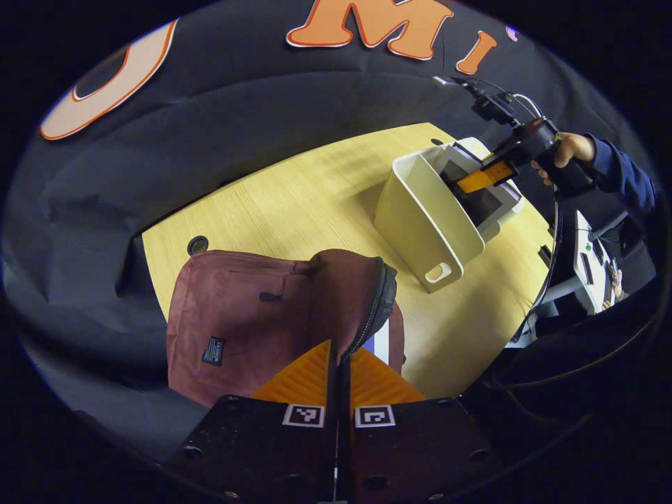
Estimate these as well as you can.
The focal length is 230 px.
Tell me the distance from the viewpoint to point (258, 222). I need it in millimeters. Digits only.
466

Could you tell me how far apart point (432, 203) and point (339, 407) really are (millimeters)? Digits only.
425

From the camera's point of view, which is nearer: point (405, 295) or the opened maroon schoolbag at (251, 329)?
opened maroon schoolbag at (251, 329)

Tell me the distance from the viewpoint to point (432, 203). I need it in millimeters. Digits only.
406

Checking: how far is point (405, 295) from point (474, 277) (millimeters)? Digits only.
201

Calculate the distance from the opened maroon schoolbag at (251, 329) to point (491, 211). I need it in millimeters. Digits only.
471

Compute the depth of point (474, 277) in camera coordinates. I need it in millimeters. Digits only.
468

